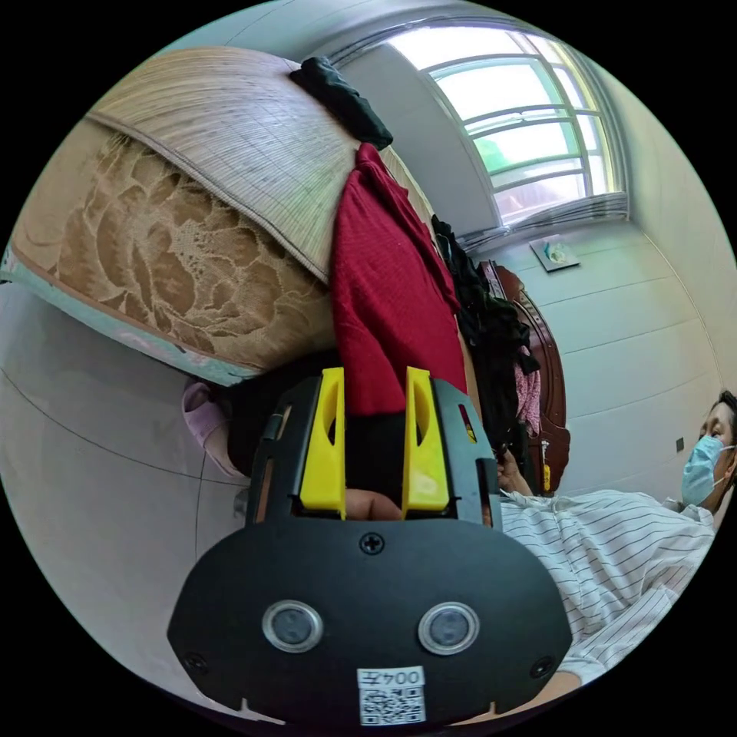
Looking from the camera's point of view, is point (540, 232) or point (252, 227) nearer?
point (252, 227)

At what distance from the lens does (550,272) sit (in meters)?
2.09

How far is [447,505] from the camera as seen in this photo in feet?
0.20

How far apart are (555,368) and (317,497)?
249.6cm

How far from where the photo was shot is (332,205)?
29.9 cm

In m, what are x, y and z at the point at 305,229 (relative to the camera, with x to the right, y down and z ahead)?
(-0.084, -0.178, 0.226)

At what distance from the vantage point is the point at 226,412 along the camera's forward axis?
1.856 feet

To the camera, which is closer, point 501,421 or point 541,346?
point 501,421

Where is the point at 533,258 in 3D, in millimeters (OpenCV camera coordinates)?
(2279, -1638, 2312)

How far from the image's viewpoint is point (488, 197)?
2.08 metres

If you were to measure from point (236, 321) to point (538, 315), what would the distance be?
110.41 inches

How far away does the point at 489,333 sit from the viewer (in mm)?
1150

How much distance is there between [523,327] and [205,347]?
5.218 ft

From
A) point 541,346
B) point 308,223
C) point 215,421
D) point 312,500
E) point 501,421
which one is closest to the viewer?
point 312,500

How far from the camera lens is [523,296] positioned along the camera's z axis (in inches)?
86.65

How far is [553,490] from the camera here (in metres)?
1.33

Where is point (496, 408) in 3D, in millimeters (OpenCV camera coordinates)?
(713, 203, 1127)

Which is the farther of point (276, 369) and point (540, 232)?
point (540, 232)

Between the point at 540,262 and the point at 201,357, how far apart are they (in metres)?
3.57

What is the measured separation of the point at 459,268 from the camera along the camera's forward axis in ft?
3.94

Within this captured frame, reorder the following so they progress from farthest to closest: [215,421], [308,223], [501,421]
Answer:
[501,421] > [215,421] > [308,223]

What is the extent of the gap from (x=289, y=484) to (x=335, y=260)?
24.9cm

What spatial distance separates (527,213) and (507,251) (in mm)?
738
